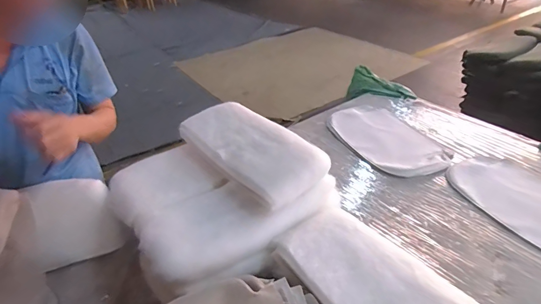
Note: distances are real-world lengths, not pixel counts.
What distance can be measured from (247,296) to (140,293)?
0.35 m

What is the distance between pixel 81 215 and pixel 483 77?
6.706ft

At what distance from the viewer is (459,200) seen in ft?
3.37

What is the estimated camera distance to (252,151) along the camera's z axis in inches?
36.65

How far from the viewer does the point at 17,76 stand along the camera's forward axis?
819 mm

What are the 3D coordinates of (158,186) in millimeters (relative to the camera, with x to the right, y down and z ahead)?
(-294, 89, 929)

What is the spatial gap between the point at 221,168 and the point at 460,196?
67.9cm

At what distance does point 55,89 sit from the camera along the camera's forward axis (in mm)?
876

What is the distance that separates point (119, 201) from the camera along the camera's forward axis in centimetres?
87.2

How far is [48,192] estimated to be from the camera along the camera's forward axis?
2.743 feet

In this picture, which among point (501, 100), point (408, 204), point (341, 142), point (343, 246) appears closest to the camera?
point (343, 246)

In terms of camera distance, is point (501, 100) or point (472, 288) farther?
point (501, 100)

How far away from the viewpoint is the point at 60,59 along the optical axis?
867mm

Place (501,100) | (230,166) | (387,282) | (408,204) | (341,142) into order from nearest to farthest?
(387,282) < (230,166) < (408,204) < (341,142) < (501,100)

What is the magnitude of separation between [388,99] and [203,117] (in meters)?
0.87

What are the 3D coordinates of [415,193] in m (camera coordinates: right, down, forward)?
(0.419, 0.120, 1.063)

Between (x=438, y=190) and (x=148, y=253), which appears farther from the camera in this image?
(x=438, y=190)

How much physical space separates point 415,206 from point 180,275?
66.5cm

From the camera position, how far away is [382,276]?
71.3 centimetres

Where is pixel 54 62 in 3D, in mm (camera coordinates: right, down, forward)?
(-528, -219, 859)

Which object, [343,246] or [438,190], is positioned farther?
[438,190]

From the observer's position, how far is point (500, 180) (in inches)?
42.49

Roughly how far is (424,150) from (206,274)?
0.84m
